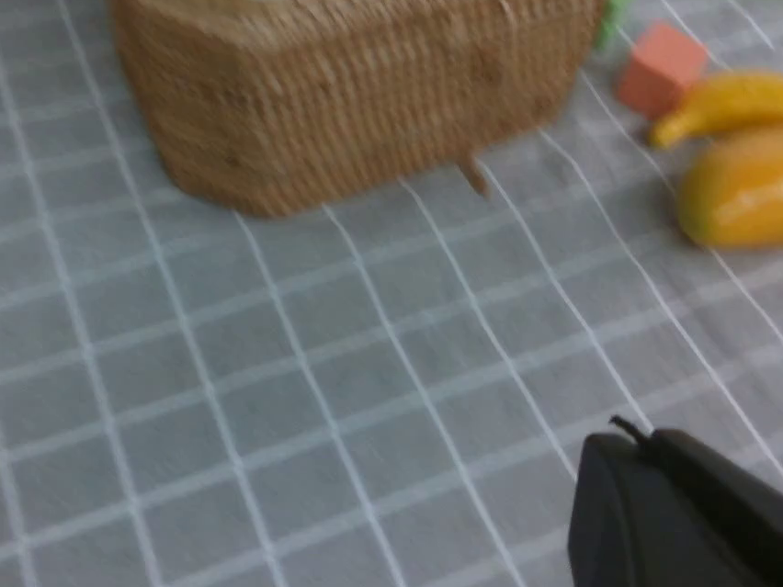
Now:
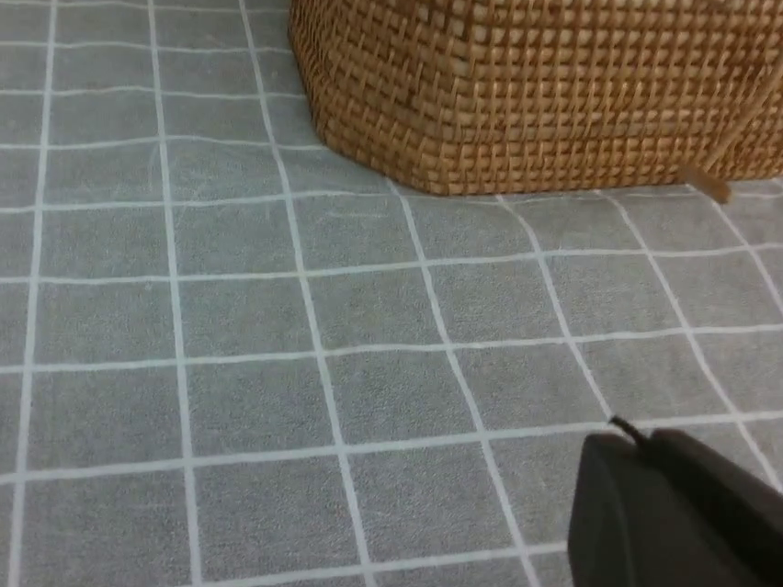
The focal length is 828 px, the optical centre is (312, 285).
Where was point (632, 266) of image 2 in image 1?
[428, 252]
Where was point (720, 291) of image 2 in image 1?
[496, 251]
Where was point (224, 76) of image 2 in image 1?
[82, 136]
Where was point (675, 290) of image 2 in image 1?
[462, 260]
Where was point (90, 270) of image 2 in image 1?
[21, 360]
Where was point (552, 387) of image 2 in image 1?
[376, 370]
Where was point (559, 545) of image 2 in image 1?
[387, 492]
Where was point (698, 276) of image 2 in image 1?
[479, 242]
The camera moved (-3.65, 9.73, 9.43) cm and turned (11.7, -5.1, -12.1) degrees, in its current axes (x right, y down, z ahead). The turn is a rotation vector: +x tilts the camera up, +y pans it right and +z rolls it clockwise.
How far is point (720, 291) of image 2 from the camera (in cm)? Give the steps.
Match in image 1: (496, 251)
Lens distortion: small
Without the rotation = (496, 251) rotated by (-11.7, 5.1, 12.1) degrees = (564, 471)
Parallax in y = 471 − 291 = 180 px
Pixels from centre = 471 − 285 = 186 px
Depth = (focal length × move down − pixels from centre × move ahead) / parallax = (828 × 9.73 − 186 × 9.43) / 180 = (8056.44 − 1753.98) / 180 = 6302.46 / 180 = 35.0 cm
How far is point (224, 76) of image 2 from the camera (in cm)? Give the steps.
Match in image 1: (82, 136)
Lens distortion: small
Without the rotation = (82, 136) rotated by (-11.7, 5.1, 12.1) degrees = (180, 271)
Parallax in y = 271 − 76 = 195 px
Pixels from centre = 271 − 285 = -14 px
Depth = (focal length × move down − pixels from centre × move ahead) / parallax = (828 × 9.73 − (-14) × 9.43) / 195 = (8056.44 − (-132.02)) / 195 = 8188.46 / 195 = 42.0 cm
